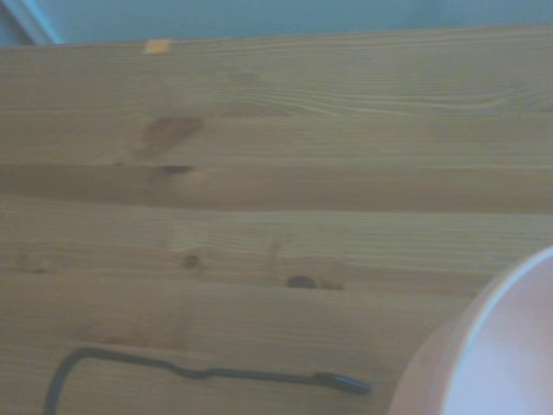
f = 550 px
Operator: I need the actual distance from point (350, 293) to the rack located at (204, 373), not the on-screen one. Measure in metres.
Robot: approx 0.104 m
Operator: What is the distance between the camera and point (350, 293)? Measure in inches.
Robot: 13.8 in from the camera.
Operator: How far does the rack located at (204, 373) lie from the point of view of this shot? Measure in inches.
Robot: Roughly 13.5 in.
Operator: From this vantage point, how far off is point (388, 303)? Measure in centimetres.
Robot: I'd say 34.3 cm.
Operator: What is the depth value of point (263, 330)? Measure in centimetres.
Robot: Around 34.9 cm.
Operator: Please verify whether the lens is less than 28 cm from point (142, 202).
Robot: no
